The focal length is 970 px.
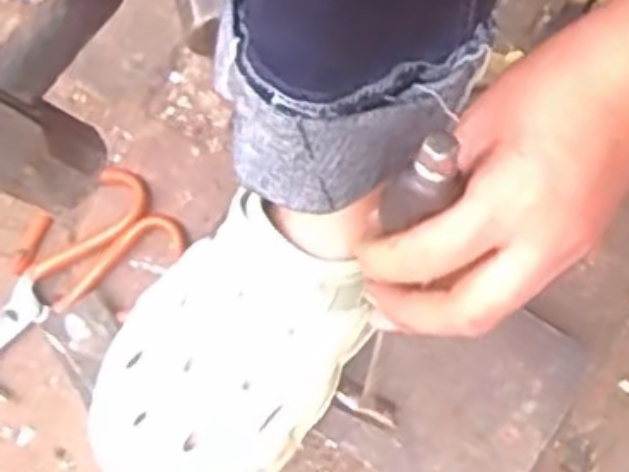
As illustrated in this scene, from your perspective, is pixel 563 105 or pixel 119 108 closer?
pixel 563 105

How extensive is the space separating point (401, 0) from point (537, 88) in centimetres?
6.5

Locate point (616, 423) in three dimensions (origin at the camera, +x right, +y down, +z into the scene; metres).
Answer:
(0.176, 0.108, 0.569)

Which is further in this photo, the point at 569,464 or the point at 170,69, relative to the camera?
the point at 170,69

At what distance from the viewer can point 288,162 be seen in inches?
14.10

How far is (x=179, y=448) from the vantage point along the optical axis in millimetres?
474

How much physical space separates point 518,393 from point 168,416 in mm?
185

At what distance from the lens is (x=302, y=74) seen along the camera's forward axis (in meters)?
0.32

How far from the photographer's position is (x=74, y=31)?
396mm

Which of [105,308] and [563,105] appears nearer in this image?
[563,105]

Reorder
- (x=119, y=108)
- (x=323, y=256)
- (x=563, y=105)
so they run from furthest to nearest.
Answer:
(x=119, y=108)
(x=323, y=256)
(x=563, y=105)

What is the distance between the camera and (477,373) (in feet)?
1.73

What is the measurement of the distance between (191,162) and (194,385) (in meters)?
0.21

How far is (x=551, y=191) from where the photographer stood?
33.5 cm

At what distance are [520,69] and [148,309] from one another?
240 millimetres

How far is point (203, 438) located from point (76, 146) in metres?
0.15

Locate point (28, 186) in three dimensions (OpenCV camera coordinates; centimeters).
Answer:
(-12.1, -2.1, 41.6)

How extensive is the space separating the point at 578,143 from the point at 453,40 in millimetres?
60

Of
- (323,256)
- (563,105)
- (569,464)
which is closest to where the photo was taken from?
(563,105)

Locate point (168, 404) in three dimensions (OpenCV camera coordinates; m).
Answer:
(-0.070, 0.080, 0.479)

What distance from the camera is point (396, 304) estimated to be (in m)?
0.38

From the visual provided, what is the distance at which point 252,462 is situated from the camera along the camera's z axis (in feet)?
1.60

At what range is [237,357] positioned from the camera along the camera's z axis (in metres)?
0.47
